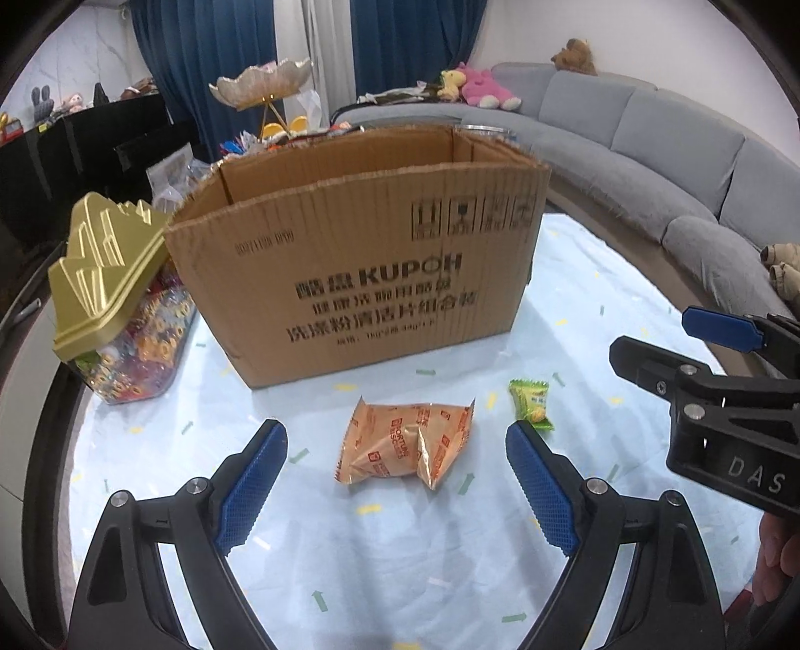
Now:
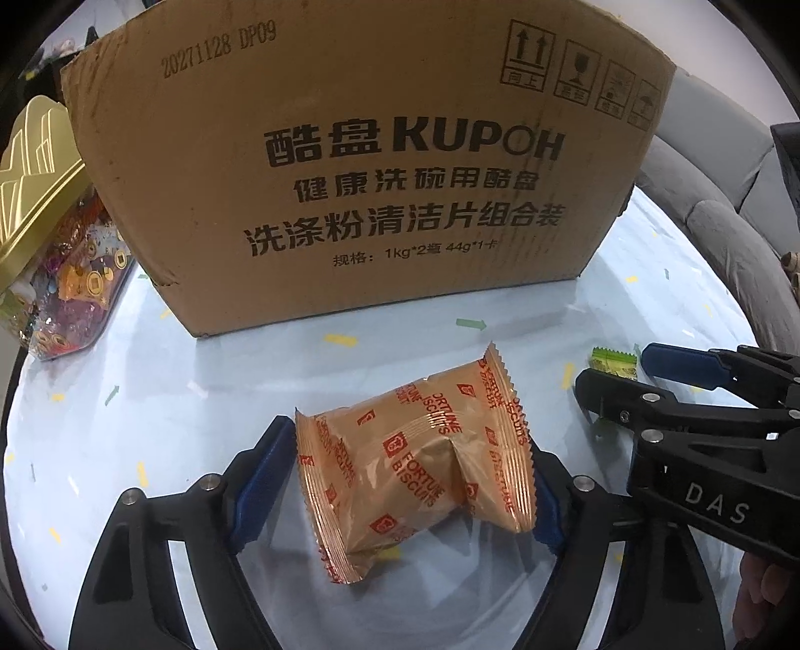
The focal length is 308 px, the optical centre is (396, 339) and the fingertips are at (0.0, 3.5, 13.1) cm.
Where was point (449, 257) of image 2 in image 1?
[405, 333]
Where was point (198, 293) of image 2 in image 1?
[257, 362]
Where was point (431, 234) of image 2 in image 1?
[390, 322]
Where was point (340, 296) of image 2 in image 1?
[342, 361]
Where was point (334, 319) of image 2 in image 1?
[340, 374]
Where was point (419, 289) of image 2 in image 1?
[391, 353]
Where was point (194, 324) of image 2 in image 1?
[253, 380]
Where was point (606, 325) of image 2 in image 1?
[529, 362]
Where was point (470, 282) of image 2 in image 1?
[424, 345]
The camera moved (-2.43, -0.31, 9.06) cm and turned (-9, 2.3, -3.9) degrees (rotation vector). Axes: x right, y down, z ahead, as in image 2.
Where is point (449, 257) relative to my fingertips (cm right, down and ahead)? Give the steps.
Match in image 1: (405, 333)
Lens distortion: small
With the camera's turn undone = (405, 333) rotated by (9, -2.3, 3.9) degrees = (395, 284)
Disparity in x = 395 - 449 = -54 px
Pixels from centre = 395 - 396 = -1 px
Depth = (focal length × move right - pixels from centre × move ahead) / disparity = (308 × (-2.43) - (-1) × 9.06) / (-54) = (-748.44 - (-9.06)) / (-54) = -739.38 / (-54) = 13.7 cm
Right of the camera ≈ 2.4 cm
Down from the camera ≈ -3.8 cm
From the fingertips = (right, down, depth) - fingertips = (2.4, -3.8, 13.7) - (0.0, 3.5, 13.1) = (2.4, -7.3, 0.6) cm
Would the fingertips close on that exact spot? no
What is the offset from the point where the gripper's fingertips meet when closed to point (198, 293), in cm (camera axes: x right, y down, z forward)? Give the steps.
Match in image 1: (257, 362)
Lens distortion: too large to triangulate
Depth ≈ 11.1 cm
Right of the camera ≈ -8.4 cm
Down from the camera ≈ -2.0 cm
From the fingertips = (right, down, depth) - fingertips = (-8.4, -2.0, 11.1) - (0.0, 3.5, 13.1) = (-8.4, -5.5, -2.0) cm
Would the fingertips close on that exact spot? no
